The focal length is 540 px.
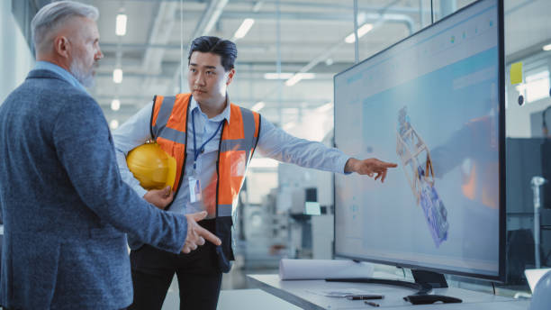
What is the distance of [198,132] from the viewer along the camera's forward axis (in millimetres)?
2043

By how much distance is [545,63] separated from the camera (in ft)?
10.8

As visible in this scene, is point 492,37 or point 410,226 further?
point 410,226

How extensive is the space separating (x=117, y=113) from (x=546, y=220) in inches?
641

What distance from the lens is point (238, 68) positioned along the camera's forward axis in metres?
13.4

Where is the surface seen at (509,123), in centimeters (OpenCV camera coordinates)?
(157, -21, 364)

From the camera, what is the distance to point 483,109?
57.8 inches

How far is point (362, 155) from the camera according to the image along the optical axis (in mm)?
2125

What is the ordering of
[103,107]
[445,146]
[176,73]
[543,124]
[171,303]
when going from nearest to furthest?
[445,146]
[171,303]
[543,124]
[176,73]
[103,107]

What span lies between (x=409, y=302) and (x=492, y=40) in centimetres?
75

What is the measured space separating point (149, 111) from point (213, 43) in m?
0.35

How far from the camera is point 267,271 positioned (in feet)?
28.7

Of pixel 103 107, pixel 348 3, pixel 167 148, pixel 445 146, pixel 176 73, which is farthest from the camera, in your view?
pixel 103 107

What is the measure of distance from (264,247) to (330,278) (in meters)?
8.97

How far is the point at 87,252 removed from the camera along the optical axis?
1.27 metres

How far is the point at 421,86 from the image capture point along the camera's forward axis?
5.80 ft

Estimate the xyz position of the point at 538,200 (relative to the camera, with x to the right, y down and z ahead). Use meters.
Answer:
(1.99, 0.34, 4.11)

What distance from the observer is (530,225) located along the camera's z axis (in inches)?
132

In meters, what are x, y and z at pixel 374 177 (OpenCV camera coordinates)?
(0.37, 0.08, 2.06)

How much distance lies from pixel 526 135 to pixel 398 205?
12.5 feet

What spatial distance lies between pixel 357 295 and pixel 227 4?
8391mm

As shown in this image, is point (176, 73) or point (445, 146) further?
point (176, 73)

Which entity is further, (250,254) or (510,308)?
(250,254)
